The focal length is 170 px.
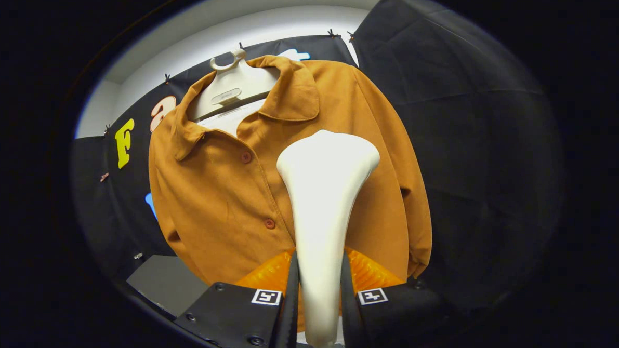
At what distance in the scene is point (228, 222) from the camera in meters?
0.207

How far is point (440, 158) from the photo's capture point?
49.4cm

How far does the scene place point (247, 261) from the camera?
0.687 feet

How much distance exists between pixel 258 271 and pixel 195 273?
0.249 metres

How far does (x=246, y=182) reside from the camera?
20.5 centimetres

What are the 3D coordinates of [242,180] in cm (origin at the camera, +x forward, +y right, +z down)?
(20.4, -8.4, 0.9)

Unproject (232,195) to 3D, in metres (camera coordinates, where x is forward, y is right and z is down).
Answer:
(0.206, -0.102, 0.032)

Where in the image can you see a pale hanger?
(234, 89)

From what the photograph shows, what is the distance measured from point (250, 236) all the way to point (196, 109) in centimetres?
24.1

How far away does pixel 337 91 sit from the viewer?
0.677 ft

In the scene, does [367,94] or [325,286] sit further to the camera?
[367,94]

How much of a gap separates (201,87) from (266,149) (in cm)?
19.6

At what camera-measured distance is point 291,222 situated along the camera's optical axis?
0.671 feet

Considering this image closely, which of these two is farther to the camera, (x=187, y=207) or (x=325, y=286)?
(x=187, y=207)

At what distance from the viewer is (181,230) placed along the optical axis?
0.671 feet

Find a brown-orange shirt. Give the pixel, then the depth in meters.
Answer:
[218, 192], 0.206 meters

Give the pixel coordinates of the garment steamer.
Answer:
[322, 208]

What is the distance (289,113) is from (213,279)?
12.64 inches

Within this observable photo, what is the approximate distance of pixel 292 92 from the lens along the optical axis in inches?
7.63

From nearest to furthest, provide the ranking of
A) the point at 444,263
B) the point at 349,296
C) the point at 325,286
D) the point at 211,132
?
the point at 349,296
the point at 325,286
the point at 211,132
the point at 444,263
